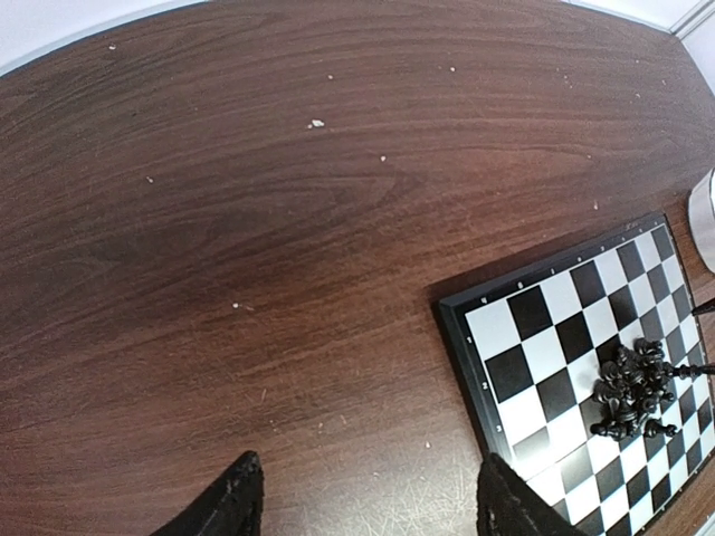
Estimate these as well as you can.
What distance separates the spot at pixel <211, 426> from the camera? 207 millimetres.
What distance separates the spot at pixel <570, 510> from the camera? 221 millimetres.
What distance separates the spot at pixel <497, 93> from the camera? 299 millimetres.
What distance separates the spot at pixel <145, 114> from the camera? 236 millimetres.
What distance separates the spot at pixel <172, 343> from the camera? 212 millimetres.
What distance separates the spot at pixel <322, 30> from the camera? 278 millimetres.
